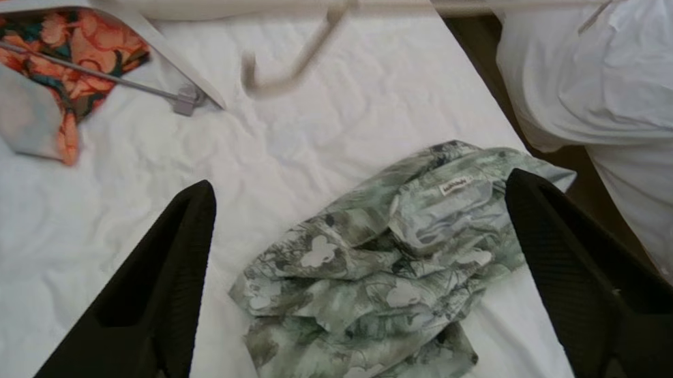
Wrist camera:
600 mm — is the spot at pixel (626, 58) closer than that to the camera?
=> No.
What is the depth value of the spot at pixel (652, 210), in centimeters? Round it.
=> 103 cm, roughly.
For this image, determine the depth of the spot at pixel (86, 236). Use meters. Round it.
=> Approximately 0.54 m.
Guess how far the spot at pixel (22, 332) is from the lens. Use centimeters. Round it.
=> Roughly 46 cm from the viewpoint.
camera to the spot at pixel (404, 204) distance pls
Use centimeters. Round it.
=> It's 60 cm away.
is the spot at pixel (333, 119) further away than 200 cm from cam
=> No.
